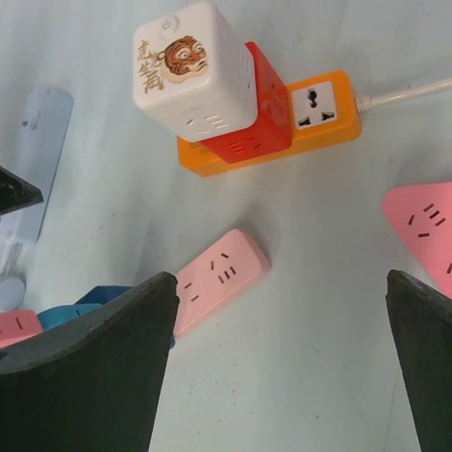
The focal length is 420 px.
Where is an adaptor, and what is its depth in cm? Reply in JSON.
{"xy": [192, 60], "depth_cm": 22.3}
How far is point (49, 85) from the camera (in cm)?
48.2
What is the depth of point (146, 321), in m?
0.116
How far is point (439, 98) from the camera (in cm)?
32.7
